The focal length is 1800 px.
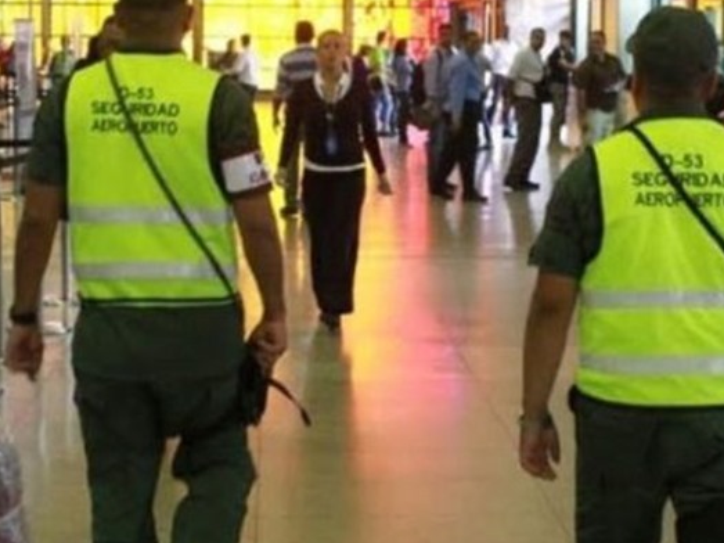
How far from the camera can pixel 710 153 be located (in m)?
3.80

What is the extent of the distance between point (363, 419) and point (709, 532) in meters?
4.26

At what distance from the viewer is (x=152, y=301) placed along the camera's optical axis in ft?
14.3

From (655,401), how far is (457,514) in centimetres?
268

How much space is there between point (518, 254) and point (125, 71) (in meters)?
10.1

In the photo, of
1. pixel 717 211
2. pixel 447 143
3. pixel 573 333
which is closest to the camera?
pixel 717 211

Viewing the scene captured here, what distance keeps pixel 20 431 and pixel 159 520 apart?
1.50 meters

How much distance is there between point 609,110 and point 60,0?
36940 millimetres

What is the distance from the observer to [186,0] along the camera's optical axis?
14.4ft

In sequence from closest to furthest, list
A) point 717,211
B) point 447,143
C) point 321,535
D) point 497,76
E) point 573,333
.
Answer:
point 717,211 < point 321,535 < point 573,333 < point 447,143 < point 497,76

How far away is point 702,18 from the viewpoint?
392 centimetres

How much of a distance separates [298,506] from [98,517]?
219 cm

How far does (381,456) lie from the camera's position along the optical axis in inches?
286

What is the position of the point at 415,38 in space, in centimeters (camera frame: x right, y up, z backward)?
(162, 701, -5424)

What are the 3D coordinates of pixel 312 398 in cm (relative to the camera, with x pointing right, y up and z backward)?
(-23, -59, -848)

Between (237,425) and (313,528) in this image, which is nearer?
(237,425)

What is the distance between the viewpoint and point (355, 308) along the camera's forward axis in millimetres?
11237

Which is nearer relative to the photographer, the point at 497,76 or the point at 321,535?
the point at 321,535

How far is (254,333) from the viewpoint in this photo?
4.54 m

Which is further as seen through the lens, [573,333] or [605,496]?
[573,333]

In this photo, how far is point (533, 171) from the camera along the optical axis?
23.5 metres

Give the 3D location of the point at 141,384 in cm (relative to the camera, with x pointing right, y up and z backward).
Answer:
(-53, -27, -433)

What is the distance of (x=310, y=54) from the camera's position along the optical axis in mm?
14593
